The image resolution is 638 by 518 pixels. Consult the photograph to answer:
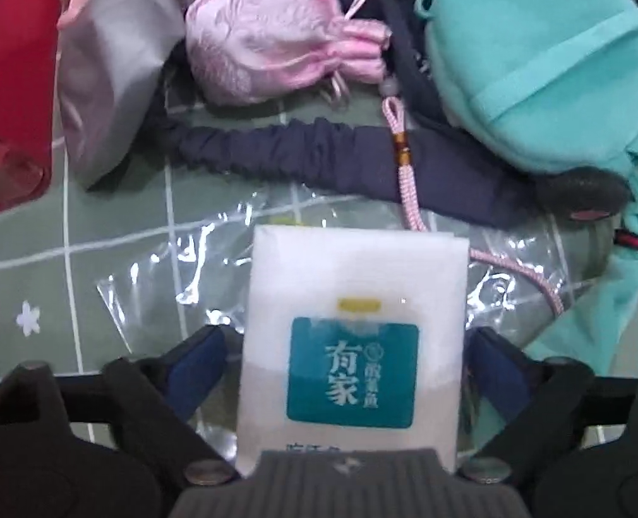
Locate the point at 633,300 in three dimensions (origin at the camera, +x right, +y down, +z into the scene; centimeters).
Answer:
(11.4, 1.7, 14.5)

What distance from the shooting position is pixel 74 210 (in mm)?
175

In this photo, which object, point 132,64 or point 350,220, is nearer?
point 132,64

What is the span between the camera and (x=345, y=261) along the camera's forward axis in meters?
0.132

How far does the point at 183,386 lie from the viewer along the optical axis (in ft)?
0.345

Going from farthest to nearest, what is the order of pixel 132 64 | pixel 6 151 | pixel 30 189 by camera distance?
pixel 30 189 > pixel 6 151 > pixel 132 64

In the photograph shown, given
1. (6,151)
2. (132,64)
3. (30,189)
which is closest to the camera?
(132,64)

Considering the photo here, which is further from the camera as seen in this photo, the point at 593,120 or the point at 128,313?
the point at 128,313

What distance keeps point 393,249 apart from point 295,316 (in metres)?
0.033

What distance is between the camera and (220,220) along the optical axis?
17.0 cm

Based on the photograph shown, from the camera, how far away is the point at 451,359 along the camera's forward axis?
0.125 metres

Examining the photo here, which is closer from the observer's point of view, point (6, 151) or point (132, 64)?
point (132, 64)

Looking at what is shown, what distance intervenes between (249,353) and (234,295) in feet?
0.122

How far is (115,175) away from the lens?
0.176m

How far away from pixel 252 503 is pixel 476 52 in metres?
0.146

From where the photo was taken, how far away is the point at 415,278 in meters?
0.130

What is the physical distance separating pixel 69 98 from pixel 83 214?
0.047 metres

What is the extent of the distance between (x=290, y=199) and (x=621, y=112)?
12.3cm

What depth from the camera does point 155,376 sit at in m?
0.095

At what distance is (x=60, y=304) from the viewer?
169mm

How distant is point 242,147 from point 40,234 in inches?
3.78

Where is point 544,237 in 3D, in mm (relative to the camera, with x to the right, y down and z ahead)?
(84, -7, 162)

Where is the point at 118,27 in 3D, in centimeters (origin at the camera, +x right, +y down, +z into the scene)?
(-6.3, -6.9, 12.3)
